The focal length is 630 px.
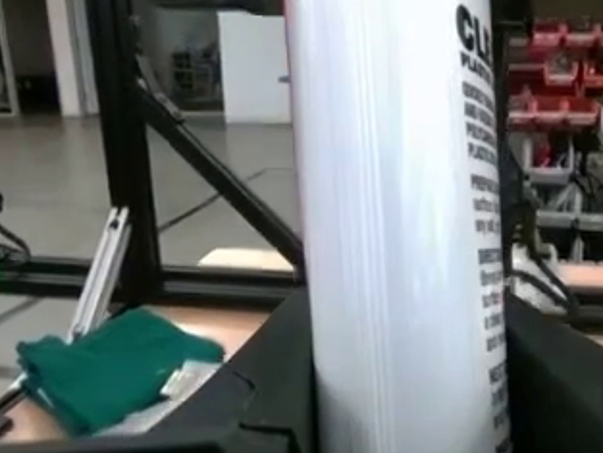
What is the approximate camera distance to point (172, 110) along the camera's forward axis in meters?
0.642

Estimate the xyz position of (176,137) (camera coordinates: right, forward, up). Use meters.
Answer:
(-0.125, 0.640, 0.090)

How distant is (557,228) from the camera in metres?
2.069

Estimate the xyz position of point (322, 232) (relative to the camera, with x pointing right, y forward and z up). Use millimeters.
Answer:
(3, 81, -1)

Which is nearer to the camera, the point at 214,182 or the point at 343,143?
the point at 343,143

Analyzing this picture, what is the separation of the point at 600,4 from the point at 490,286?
0.329 feet

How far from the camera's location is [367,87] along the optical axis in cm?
7.9

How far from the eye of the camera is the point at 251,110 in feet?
15.009

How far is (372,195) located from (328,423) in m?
0.029

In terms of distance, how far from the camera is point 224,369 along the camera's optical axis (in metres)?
0.076

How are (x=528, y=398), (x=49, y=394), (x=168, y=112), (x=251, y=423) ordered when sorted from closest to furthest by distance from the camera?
(x=251, y=423)
(x=528, y=398)
(x=49, y=394)
(x=168, y=112)

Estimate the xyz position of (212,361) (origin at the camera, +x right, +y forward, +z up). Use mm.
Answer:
(-73, 537, -113)

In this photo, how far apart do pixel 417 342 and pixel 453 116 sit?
0.097 ft

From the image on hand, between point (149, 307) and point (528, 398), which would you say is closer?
point (528, 398)

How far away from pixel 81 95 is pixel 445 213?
5.187 meters

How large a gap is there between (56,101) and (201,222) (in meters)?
2.152

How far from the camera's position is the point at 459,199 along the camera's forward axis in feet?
0.262

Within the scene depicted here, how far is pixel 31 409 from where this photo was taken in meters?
0.518

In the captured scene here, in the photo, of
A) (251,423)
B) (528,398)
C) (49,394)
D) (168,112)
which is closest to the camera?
(251,423)

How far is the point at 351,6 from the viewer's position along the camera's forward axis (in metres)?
0.080

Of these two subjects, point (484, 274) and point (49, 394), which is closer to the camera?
point (484, 274)

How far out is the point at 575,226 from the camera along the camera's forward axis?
203.8 centimetres

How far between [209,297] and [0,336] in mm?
2096
